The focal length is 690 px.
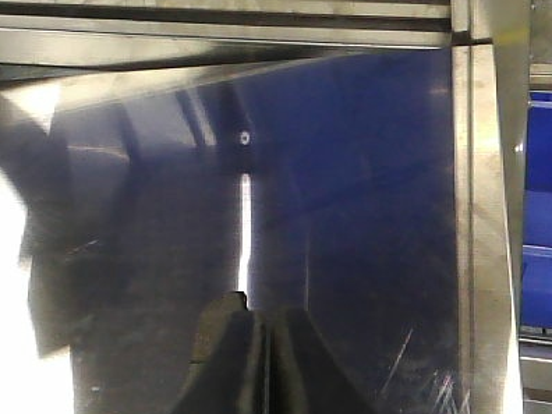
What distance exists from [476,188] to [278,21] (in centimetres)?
28.5

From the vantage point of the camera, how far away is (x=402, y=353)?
379 mm

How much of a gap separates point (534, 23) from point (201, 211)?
35.7 cm

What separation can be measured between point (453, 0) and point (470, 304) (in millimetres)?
295

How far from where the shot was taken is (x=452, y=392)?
0.357 metres

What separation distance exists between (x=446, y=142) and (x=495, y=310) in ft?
0.512

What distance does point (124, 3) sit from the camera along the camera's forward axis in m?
0.675

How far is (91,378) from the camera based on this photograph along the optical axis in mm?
404

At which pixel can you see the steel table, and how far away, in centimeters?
[101, 226], 50.7 centimeters

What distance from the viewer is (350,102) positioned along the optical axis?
56.5 cm

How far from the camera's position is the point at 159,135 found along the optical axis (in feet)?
1.913

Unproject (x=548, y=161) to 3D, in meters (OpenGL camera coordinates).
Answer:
(0.462, 0.079, -1.182)

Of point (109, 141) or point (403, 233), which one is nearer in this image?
point (403, 233)

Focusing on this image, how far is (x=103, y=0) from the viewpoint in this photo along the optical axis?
677 mm

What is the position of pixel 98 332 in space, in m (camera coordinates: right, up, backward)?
(-0.110, -0.078, -0.429)

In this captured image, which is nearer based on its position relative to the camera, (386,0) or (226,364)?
(226,364)

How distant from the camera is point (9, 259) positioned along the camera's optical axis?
1.628 ft

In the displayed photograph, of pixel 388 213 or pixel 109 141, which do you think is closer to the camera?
pixel 388 213
